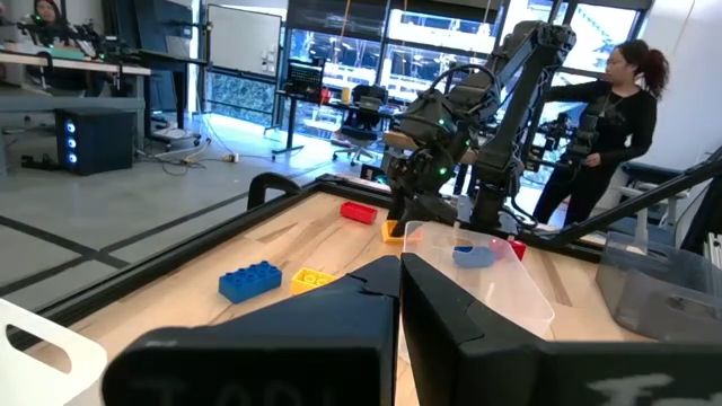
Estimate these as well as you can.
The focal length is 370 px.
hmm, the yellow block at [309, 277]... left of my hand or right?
Left, as far as I can tell.
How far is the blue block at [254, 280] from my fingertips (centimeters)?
That's about 33.8 centimeters.
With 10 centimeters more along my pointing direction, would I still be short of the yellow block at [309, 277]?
yes
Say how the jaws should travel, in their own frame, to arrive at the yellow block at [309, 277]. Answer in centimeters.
You'd move 7.7 centimeters left, 17.3 centimeters down and 28.3 centimeters forward.
